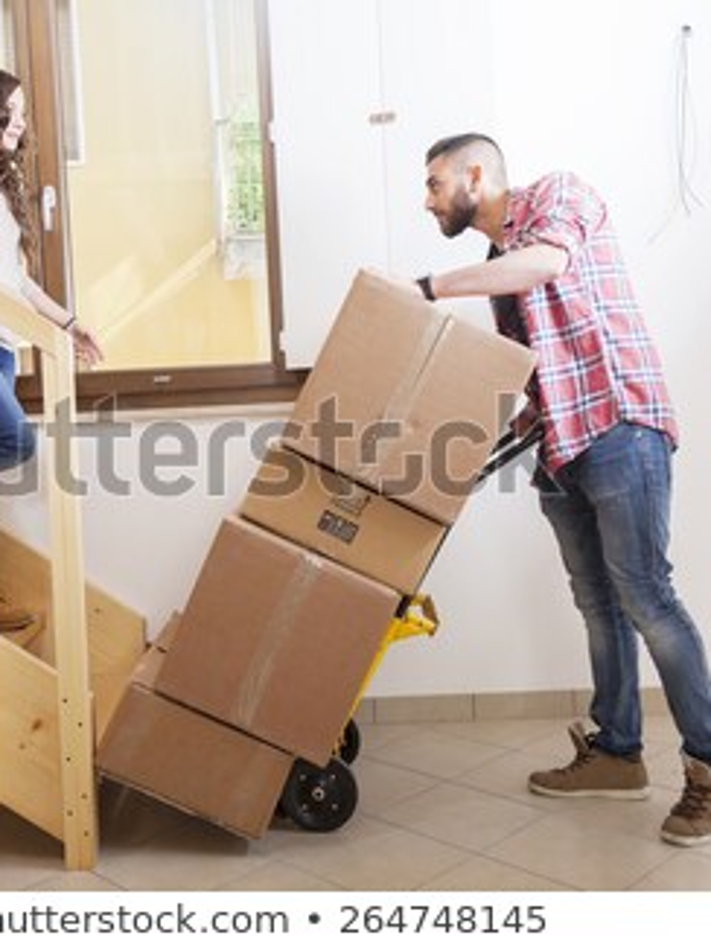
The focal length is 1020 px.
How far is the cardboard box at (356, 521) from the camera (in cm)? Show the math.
Endpoints: (252, 478), (433, 564)
True size ≈ 37.6 cm
Size in pixels = √((433 - 252)² + (564 - 478)²) = 200 px
Depth = focal length · true size / size in pixels = 1020 · 37.6 / 200 = 191.8 cm
